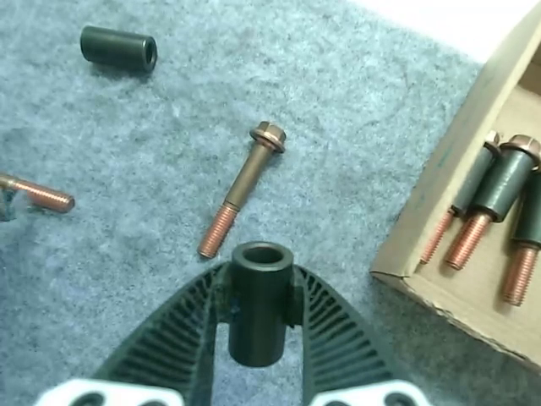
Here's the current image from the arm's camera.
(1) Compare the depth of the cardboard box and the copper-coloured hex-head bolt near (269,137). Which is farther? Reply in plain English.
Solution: The copper-coloured hex-head bolt is the farther one.
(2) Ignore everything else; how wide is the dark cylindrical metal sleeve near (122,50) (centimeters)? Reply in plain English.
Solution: Something like 1.8 cm.
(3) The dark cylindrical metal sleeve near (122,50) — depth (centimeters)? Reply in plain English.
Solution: Looks like 19.7 cm.
